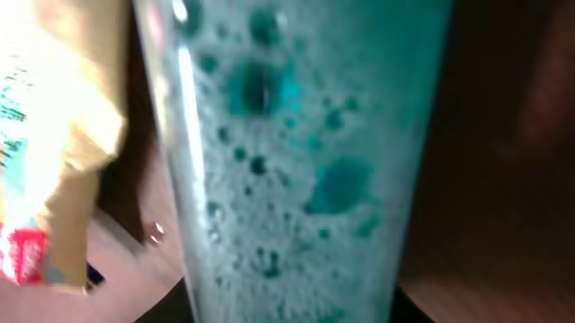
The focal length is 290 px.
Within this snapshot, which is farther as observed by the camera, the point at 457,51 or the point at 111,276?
the point at 111,276

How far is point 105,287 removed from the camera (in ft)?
0.478

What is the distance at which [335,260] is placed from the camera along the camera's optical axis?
52 mm

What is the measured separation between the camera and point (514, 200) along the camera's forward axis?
7.7 centimetres

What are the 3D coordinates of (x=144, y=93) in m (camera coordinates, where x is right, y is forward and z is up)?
(-0.046, 0.095, 0.022)

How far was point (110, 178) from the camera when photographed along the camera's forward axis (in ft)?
0.374

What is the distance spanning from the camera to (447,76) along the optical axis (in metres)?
0.070

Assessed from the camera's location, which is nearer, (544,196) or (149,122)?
(544,196)

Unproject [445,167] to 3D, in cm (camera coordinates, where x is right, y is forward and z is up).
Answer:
(4.3, 7.9, -0.2)

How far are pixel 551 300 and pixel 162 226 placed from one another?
0.132 meters

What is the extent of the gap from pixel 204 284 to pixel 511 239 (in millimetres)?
83

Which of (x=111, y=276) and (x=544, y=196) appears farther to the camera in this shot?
(x=111, y=276)

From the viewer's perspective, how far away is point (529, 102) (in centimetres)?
6.8

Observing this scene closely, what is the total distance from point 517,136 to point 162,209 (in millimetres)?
116

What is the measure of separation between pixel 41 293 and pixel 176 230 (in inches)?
4.62

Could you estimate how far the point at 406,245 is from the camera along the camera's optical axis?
0.091 meters

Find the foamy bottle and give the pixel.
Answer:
(297, 153)

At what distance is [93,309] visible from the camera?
15.7 centimetres
